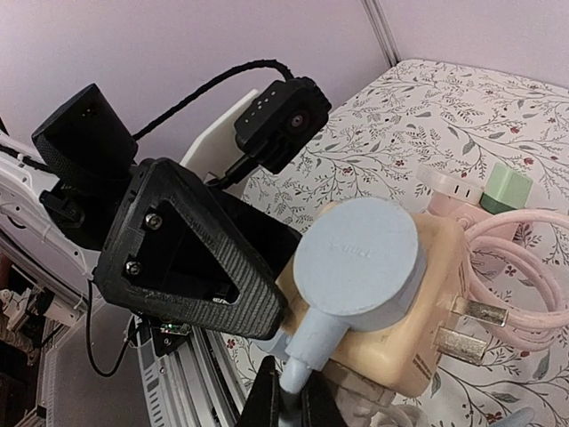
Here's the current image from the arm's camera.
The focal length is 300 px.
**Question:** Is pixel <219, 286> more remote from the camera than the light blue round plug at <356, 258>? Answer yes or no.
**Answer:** Yes.

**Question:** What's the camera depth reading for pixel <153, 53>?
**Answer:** Around 0.491 m.

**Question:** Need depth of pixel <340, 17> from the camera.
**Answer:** Around 0.620 m.

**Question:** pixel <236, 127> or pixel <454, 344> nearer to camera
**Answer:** Pixel <454, 344>.

